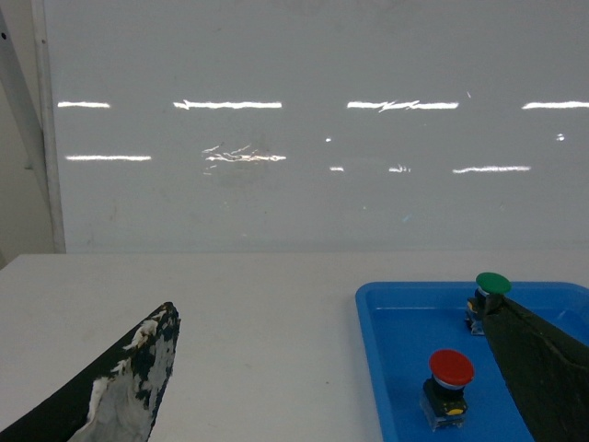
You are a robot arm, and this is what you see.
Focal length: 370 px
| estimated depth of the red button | 0.330 m |
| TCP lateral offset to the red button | 0.124 m right |
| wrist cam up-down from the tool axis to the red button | 0.201 m down |
